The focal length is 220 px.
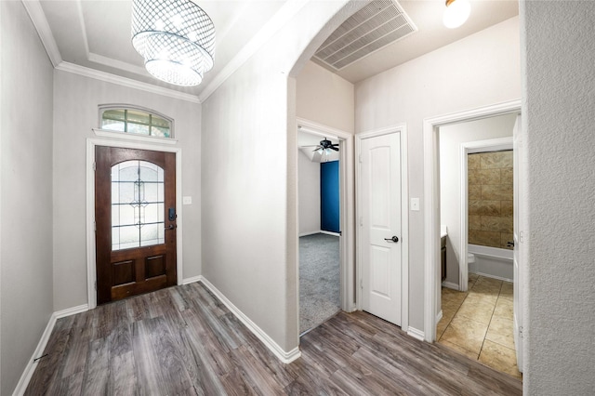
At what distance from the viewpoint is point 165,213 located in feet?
10.7

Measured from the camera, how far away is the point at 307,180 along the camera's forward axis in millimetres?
7699

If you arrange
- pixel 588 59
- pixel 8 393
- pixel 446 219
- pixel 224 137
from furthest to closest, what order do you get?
pixel 446 219 > pixel 224 137 > pixel 8 393 > pixel 588 59

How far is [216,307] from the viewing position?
108 inches

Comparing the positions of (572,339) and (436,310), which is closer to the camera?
(572,339)

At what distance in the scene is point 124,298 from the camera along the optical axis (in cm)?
291

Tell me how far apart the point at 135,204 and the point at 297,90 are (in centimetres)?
266

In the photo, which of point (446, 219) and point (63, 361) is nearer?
point (63, 361)

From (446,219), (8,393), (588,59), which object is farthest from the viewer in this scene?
(446,219)

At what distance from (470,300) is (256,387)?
2.91 metres

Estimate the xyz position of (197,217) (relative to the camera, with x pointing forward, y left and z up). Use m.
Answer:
(3.57, 1.63, -0.33)

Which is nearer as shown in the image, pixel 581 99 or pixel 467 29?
pixel 581 99

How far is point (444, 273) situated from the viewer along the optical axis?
3373mm

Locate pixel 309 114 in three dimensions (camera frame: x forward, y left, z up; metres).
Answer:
(2.29, -0.12, 0.87)

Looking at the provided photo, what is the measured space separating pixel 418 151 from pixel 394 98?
2.16 ft

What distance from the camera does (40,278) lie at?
207cm

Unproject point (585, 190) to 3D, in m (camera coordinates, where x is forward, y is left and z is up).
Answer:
(0.67, -0.87, 0.02)

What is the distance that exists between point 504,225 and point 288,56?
4.41m

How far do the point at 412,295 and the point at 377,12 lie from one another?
2550mm

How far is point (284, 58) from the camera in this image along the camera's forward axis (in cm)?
185

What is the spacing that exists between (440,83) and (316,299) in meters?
2.85

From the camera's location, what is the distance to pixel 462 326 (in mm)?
2357

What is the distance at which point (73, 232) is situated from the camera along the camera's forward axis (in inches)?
103
